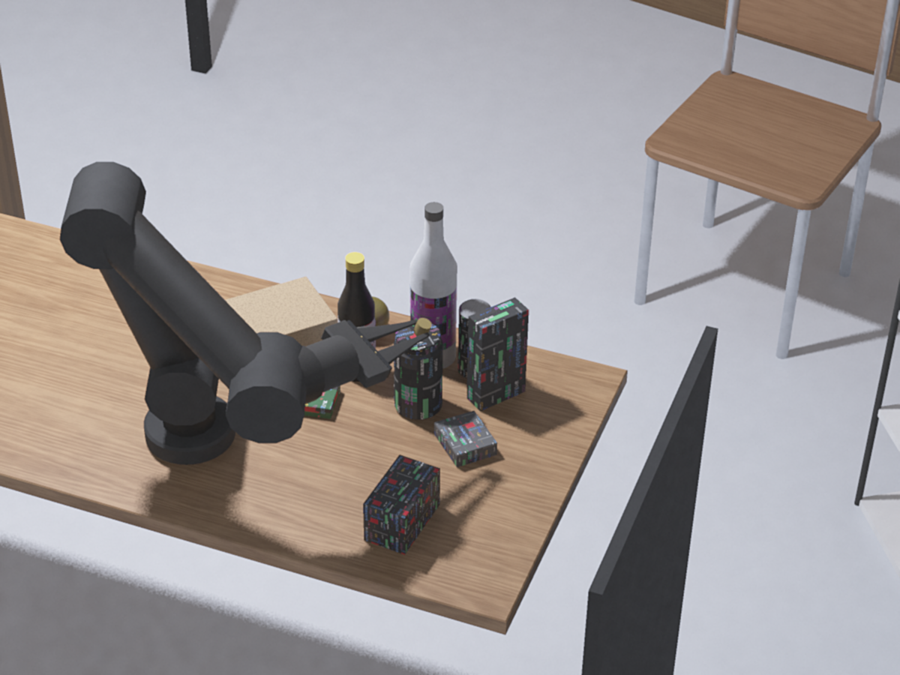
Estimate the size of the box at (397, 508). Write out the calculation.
Actual size ≈ 14.3 cm
Edges: (374, 543), (429, 464)
Size in the image = √((429 - 374)² + (543 - 464)²) = 96 px
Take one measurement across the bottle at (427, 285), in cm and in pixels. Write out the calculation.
Actual size ≈ 7.4 cm
Edges: (410, 285), (457, 285)
Size in the image = 457 - 410 = 47 px
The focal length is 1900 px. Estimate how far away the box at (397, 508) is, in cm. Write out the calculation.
Distance = focal length × actual size / size in the image = 1900 × 14.3 / 96 = 283.0 cm
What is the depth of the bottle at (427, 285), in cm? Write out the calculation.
Distance = focal length × actual size / size in the image = 1900 × 7.4 / 47 = 299.1 cm
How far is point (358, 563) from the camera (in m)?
2.782
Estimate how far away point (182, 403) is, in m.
2.872
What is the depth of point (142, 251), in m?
2.665
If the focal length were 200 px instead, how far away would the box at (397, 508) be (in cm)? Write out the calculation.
Distance = focal length × actual size / size in the image = 200 × 14.3 / 96 = 29.8 cm
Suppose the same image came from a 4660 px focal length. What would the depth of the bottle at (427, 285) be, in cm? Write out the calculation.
Distance = focal length × actual size / size in the image = 4660 × 7.4 / 47 = 733.7 cm
